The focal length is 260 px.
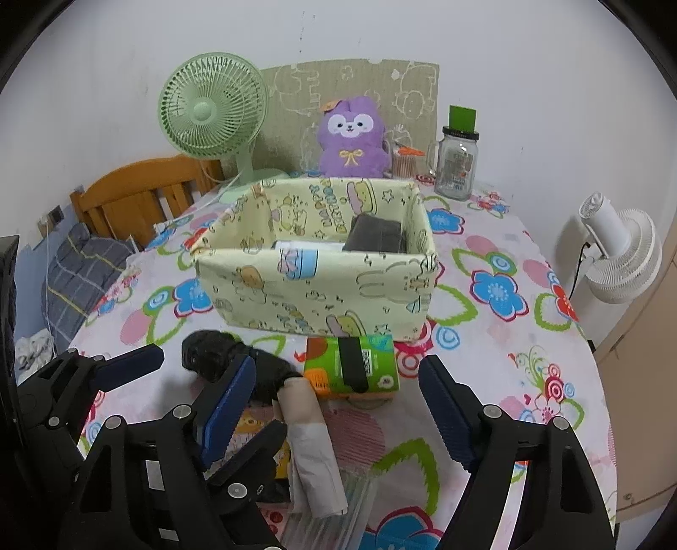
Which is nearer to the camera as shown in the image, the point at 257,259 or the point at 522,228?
the point at 257,259

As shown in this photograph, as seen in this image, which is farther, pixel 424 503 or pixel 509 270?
pixel 509 270

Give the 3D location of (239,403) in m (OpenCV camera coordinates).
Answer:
(-0.038, 0.044, 0.089)

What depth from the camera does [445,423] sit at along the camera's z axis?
8.2 centimetres

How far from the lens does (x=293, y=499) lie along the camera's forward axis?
11.2cm

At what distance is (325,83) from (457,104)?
298mm

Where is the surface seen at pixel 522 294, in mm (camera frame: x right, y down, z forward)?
(232, 5, 265)

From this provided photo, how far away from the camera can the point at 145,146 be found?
0.570 m

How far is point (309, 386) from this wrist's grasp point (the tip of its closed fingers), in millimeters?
53

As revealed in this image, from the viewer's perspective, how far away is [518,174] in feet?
1.614

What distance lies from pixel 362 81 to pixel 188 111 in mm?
365

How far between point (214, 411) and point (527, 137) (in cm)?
73.4

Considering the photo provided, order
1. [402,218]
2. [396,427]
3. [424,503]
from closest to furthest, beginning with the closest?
1. [424,503]
2. [396,427]
3. [402,218]

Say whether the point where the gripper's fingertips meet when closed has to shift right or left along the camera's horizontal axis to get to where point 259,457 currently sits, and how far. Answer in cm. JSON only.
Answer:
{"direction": "left", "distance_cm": 3.3}

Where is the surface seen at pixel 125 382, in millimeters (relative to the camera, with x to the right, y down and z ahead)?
(-126, 55, 110)

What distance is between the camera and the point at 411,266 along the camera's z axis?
16.7cm

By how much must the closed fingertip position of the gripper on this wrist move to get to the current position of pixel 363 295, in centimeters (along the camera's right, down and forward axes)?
(1.8, -3.3, 6.1)

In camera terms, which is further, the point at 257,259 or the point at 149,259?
the point at 149,259

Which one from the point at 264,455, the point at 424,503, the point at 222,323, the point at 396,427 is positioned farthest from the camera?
the point at 222,323

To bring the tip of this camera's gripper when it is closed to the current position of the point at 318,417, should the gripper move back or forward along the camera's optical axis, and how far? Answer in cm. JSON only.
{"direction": "forward", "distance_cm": 2.5}

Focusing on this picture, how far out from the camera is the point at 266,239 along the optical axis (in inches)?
12.62

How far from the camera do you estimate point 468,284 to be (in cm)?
28.2

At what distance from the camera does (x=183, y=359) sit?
7.89 inches

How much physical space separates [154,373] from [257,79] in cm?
45.2

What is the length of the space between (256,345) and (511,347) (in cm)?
25.4

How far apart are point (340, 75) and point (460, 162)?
12.80 inches

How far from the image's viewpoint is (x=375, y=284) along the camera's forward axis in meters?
0.181
